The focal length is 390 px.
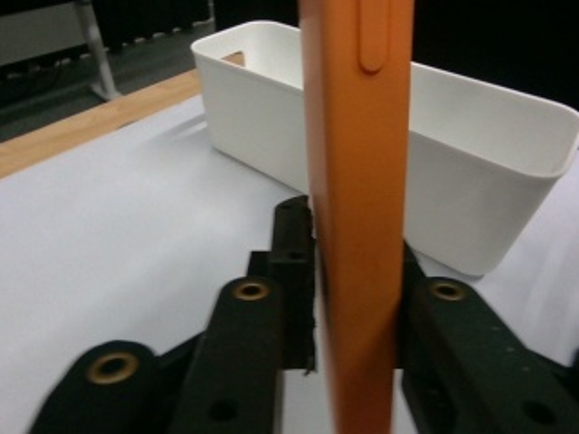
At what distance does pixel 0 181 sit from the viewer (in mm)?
331

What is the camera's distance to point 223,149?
359 millimetres

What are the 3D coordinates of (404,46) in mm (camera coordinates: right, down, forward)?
(18, -28, 63)

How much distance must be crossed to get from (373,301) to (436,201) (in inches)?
7.24

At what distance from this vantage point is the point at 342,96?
0.064m

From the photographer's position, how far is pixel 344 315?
0.079m

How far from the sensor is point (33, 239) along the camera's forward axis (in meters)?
0.284

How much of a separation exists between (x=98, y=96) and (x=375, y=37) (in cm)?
200.9

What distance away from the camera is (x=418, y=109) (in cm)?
31.2

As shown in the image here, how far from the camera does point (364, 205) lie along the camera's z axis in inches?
2.81

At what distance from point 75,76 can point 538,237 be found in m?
2.167

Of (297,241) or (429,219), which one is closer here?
(297,241)

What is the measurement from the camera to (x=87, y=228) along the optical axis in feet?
0.963

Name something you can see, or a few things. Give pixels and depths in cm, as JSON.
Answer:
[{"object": "case", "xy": [355, 181], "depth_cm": 7.0}]

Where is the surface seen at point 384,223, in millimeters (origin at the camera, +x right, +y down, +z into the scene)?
(18, 1, 73)

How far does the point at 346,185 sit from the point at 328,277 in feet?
0.065

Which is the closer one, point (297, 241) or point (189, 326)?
point (297, 241)

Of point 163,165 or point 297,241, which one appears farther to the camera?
point 163,165
